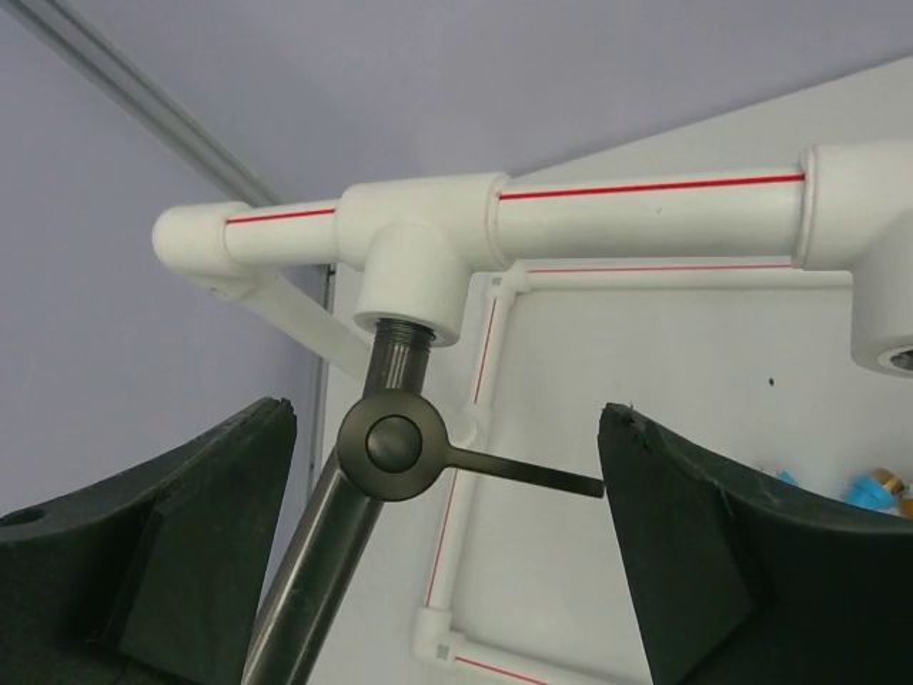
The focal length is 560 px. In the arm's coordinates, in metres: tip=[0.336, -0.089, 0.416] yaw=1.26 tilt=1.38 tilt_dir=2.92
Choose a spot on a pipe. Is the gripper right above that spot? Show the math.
Pipe: at (746, 214)
Where the gripper would land: (485, 447)
Offset right in the image ~ 0.084 m
Offset up in the image ~ 0.046 m
Image right, in the arm's axes = (cos(yaw), sin(yaw)) = (cos(1.26), sin(1.26)) = (0.306, 0.952)
Image up, in the arm's axes = (-sin(yaw), cos(yaw)) = (-0.952, 0.306)
Move = offset right * image right + offset up * image up = 0.084 * (0.306, 0.952) + 0.046 * (-0.952, 0.306) = (-0.018, 0.094) m
Target = tip + move = (0.336, -0.089) + (-0.018, 0.094) = (0.318, 0.005) m
Length of the move = sqrt((-0.018)**2 + 0.094**2) = 0.096 m
Lined up (within 0.02 m)? 0.096 >= 0.02, so no
